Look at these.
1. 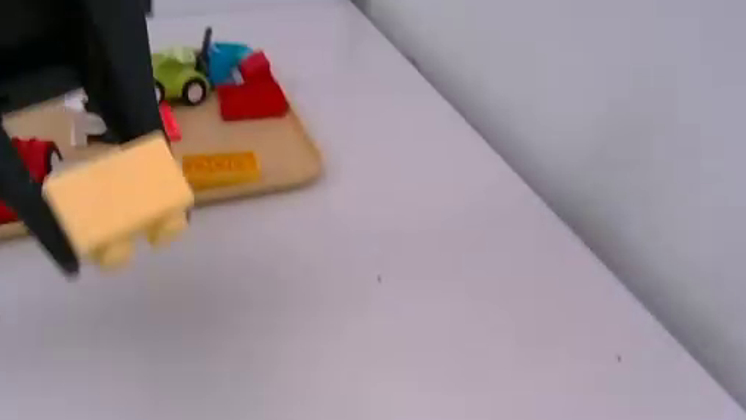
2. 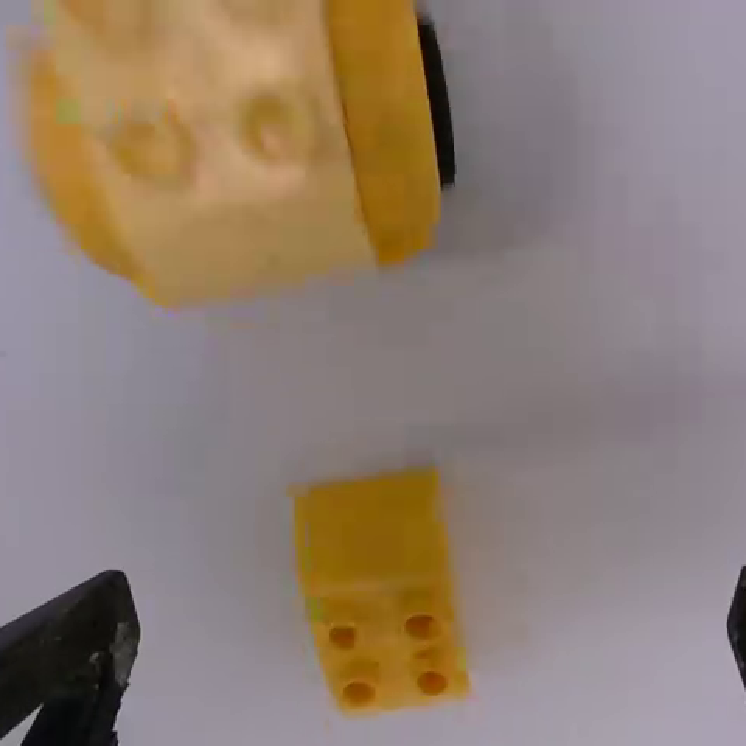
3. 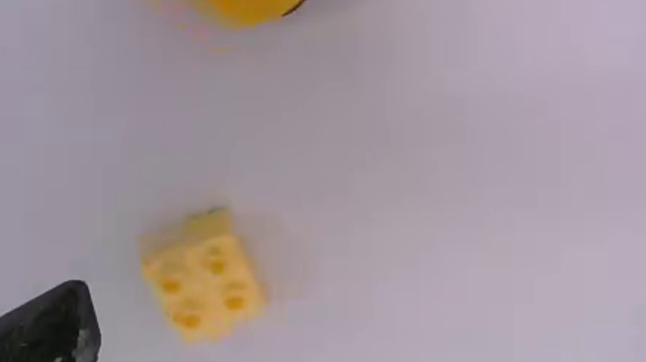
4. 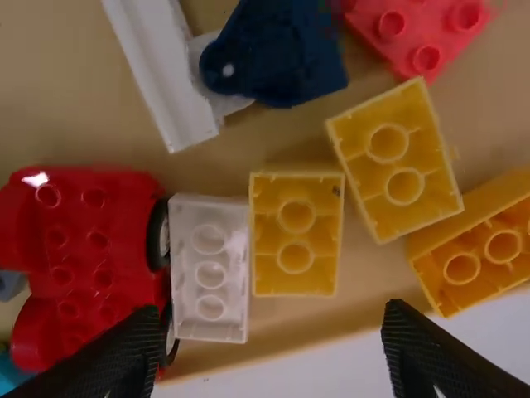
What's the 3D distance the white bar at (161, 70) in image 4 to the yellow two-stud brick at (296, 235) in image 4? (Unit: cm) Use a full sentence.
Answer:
The white bar at (161, 70) in image 4 and the yellow two-stud brick at (296, 235) in image 4 are 6.9cm apart.
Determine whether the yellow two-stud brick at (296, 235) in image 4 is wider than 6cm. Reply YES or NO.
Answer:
NO
